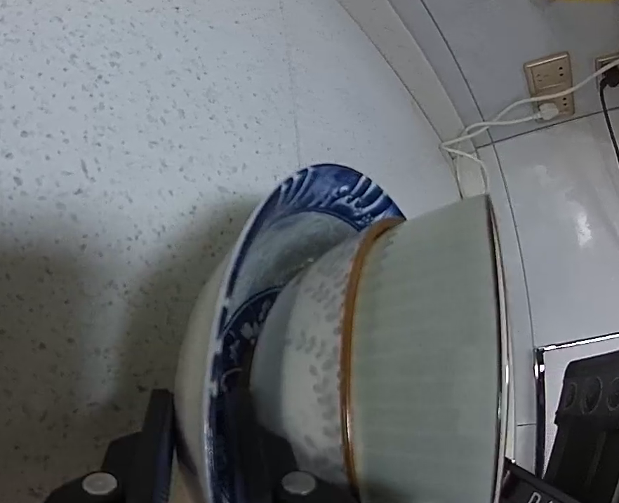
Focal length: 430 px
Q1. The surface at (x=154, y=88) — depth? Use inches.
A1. 6.1in

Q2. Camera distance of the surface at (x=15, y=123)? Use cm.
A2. 10.0cm

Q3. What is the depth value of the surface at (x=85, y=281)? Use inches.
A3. 4.3in

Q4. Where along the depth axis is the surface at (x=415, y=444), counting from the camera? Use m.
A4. 0.081m

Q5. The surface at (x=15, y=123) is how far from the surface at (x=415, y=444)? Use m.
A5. 0.133m

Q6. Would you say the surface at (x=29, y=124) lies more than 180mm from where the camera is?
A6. no

